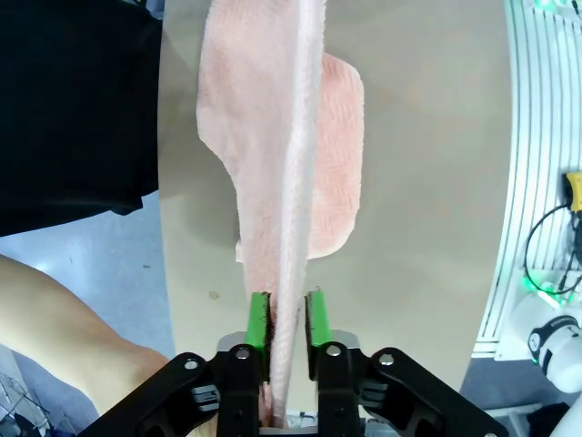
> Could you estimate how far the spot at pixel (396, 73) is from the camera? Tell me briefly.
From the lens, the spot at pixel (396, 73) is about 45.1 centimetres away.
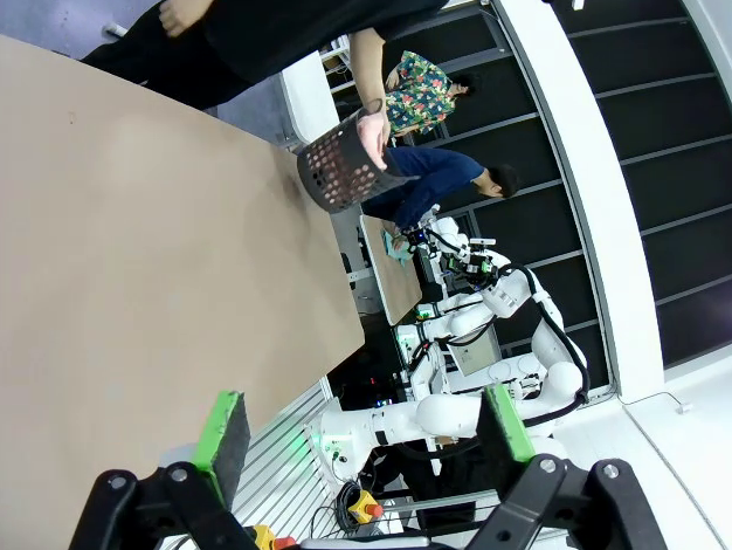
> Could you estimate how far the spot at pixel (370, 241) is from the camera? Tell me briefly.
From the lens, the spot at pixel (370, 241) is about 218.1 centimetres away.
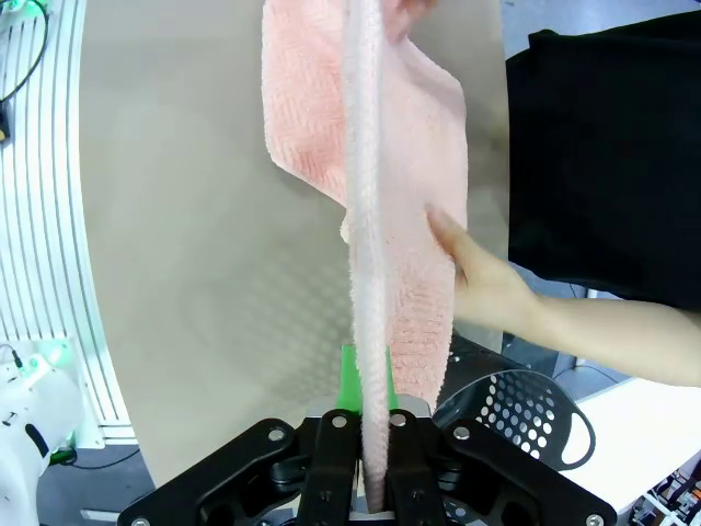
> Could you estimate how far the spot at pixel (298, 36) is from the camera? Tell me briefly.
From the lens, the spot at pixel (298, 36) is about 44.2 centimetres away.
